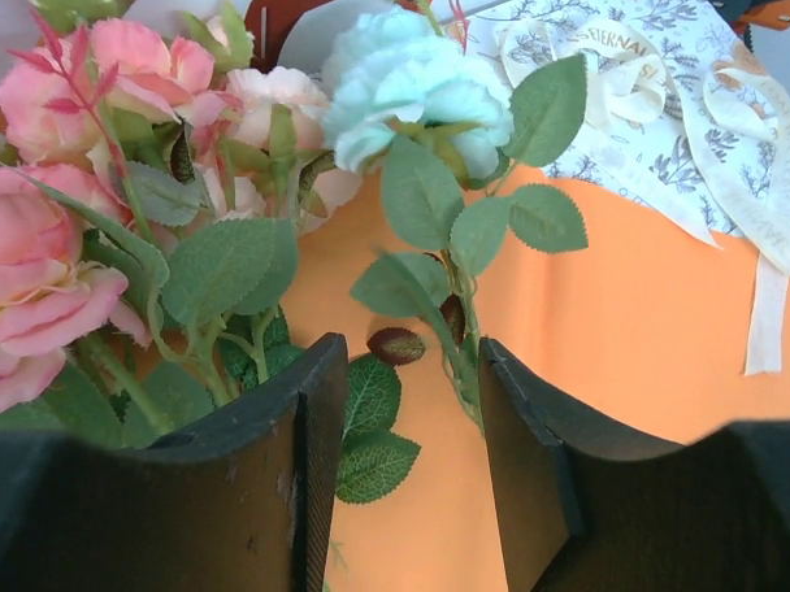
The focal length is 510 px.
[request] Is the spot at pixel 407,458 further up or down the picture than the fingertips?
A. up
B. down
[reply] B
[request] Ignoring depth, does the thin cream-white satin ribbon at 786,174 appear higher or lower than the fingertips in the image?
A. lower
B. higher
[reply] B
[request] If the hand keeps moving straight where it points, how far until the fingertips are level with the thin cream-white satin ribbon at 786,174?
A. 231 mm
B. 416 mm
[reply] A
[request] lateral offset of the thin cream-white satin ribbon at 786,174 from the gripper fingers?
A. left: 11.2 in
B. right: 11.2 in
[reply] B
